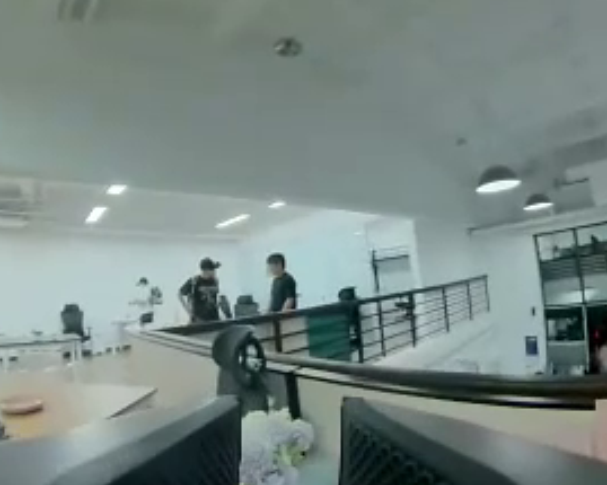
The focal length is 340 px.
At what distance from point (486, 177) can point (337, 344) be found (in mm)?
2534

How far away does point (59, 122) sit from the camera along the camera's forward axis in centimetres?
204.9

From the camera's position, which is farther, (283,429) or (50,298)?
(50,298)

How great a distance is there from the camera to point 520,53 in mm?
3066

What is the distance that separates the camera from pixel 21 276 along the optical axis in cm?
473.3

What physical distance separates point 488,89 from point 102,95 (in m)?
4.107

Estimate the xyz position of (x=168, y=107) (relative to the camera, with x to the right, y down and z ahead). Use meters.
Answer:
(-1.109, -1.113, 2.561)

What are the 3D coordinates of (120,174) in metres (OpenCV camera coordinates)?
(-1.383, -0.511, 2.355)

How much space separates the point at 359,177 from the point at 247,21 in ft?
6.868

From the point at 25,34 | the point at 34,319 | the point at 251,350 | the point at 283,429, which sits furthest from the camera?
the point at 34,319

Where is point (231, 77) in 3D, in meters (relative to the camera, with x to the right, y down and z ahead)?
(-0.653, -1.503, 2.871)

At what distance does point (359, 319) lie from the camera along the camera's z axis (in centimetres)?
377.2

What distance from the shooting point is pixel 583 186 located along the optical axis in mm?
4924

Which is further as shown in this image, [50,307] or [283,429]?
[50,307]

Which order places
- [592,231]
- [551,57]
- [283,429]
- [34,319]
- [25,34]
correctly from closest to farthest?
[283,429], [25,34], [551,57], [34,319], [592,231]

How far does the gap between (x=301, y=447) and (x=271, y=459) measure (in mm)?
56

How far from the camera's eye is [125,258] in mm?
5920

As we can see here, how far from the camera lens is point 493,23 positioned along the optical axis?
2.722 meters

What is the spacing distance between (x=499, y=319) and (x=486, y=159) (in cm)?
322.3

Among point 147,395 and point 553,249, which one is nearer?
point 147,395

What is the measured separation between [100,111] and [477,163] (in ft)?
17.431

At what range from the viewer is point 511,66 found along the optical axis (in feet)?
10.748

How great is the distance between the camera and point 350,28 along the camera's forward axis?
2.782 meters
